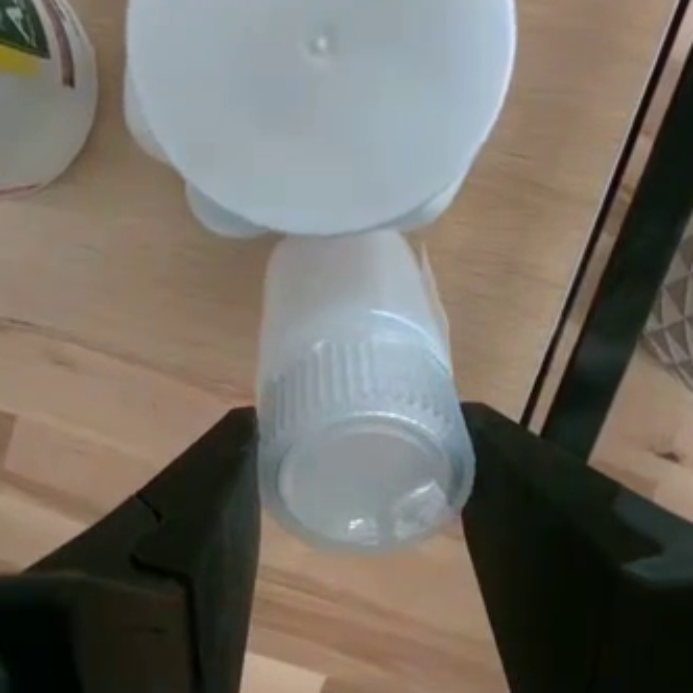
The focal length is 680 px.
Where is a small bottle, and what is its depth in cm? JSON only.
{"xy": [366, 460], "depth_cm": 9.3}
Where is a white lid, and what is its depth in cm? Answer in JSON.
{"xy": [320, 49], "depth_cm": 6.8}
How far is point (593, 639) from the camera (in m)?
0.06
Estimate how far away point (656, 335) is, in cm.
30.2
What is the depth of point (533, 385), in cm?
32.1
